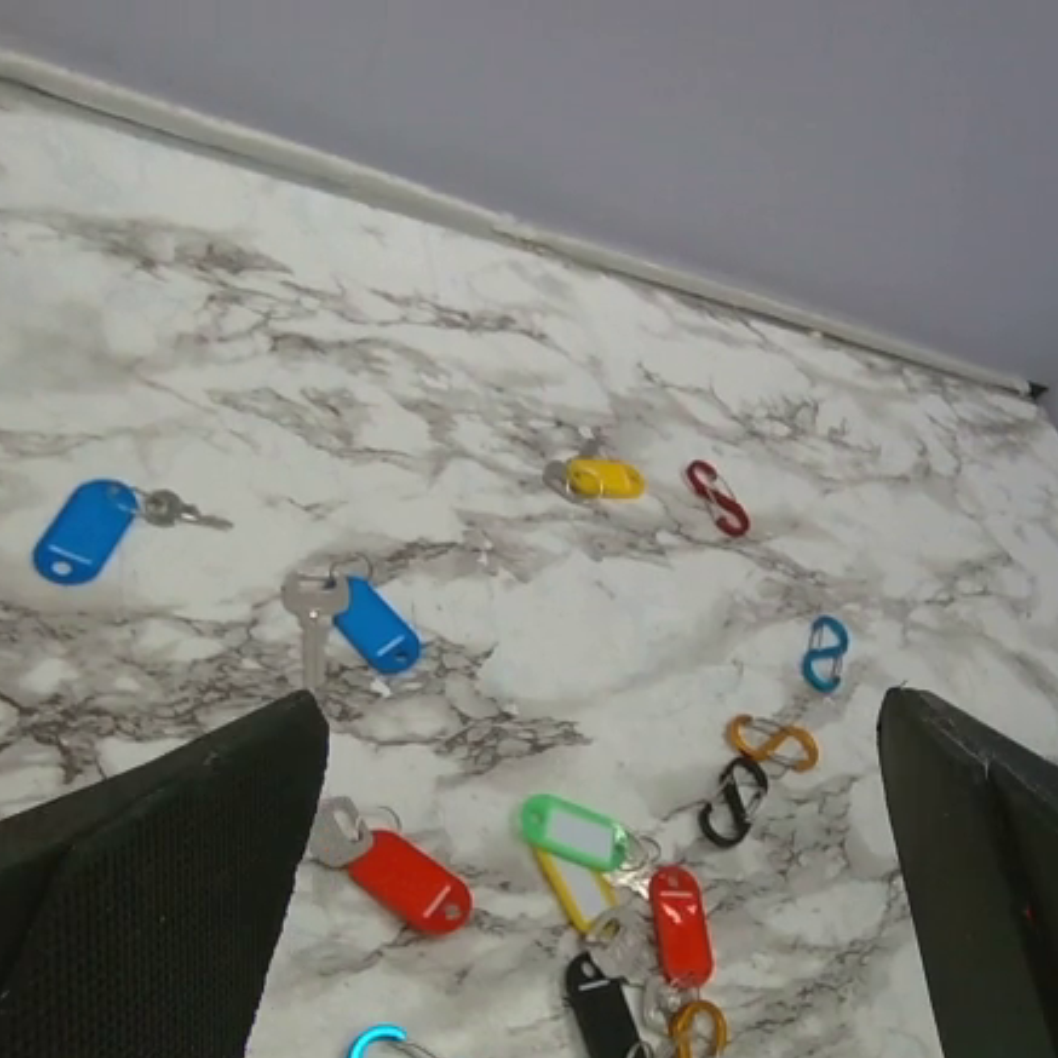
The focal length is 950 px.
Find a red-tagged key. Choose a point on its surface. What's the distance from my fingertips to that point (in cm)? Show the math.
Where the fingertips would meet: at (601, 712), depth ≈ 14.9 cm
Red-tagged key: at (674, 889), depth ≈ 38.6 cm
Ahead = object depth − fingertip depth = 38.6 − 14.9 = 23.7 cm
Right of the fingertips ≈ 1.8 cm
Down from the fingertips ≈ 10.2 cm
Distance = √(ahead² + right² + down²) = √(23.7² + 1.8² + 10.2²) = 25.9 cm
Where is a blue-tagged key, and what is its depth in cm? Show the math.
Location: (83, 538)
Edge pixels: (60, 514), (112, 549)
Span in the image = √((112 − 60)² + (549 − 514)²) = 63 px
Actual span ≈ 2.2 cm
Depth = focal length × actual span / span in the image = 950 × 2.2 / 63 = 33.2 cm
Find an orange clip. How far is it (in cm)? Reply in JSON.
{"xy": [739, 725], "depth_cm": 45.7}
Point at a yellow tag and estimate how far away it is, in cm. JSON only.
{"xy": [594, 478], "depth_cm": 49.5}
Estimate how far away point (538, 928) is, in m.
0.352
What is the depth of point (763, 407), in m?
0.623
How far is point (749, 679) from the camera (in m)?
0.480
